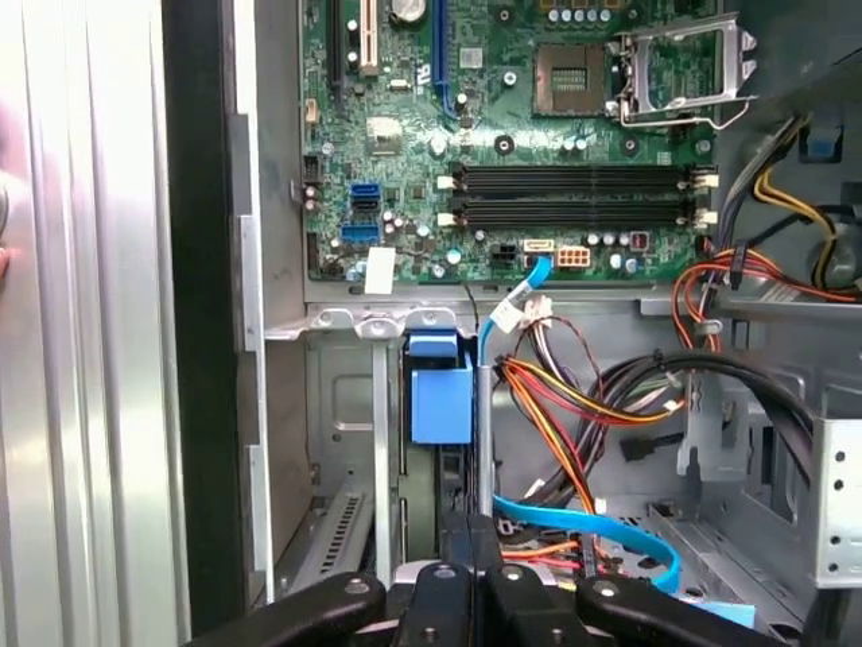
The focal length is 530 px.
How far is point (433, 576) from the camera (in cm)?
11.7
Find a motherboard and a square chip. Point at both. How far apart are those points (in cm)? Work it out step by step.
Motherboard: pixel (468, 148), depth ≈ 31.5 cm
Square chip: pixel (570, 70), depth ≈ 31.2 cm
Difference across the image ≈ 7.6 cm
Depth difference = 31.5 - 31.2 = 0.3 cm
Distance = sqrt(difference across the image^2 + depth difference^2) = sqrt(7.6^2 + 0.3^2) = 7.6 cm
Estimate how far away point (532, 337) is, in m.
0.319
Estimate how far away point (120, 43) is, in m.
0.329
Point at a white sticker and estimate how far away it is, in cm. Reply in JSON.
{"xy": [381, 256], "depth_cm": 26.5}
